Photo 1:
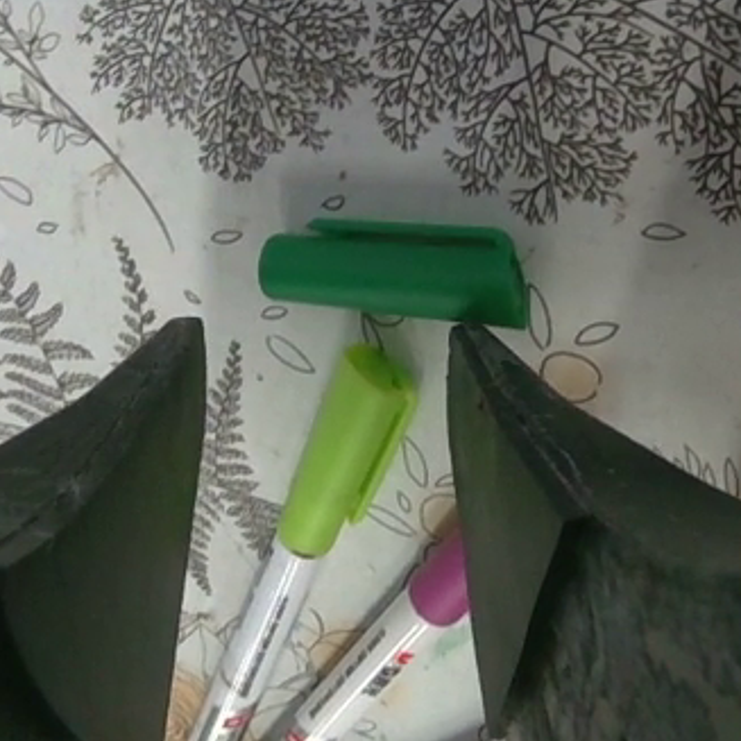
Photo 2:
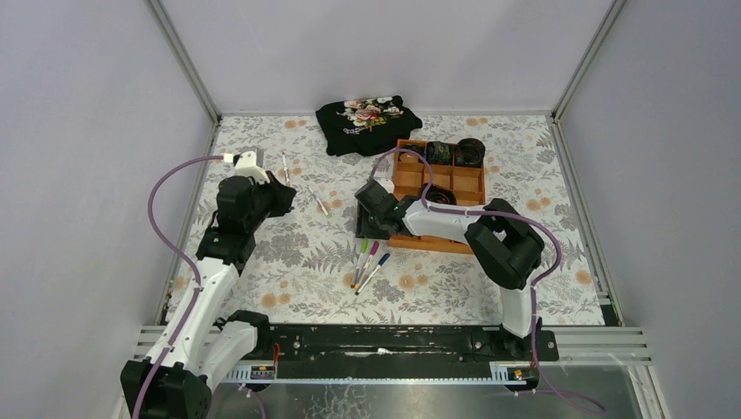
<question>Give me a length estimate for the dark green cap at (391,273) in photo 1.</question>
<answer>~4.2 cm.</answer>
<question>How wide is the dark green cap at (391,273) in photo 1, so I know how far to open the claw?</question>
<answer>~1.4 cm.</answer>
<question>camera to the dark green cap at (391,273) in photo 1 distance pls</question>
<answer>~14.9 cm.</answer>
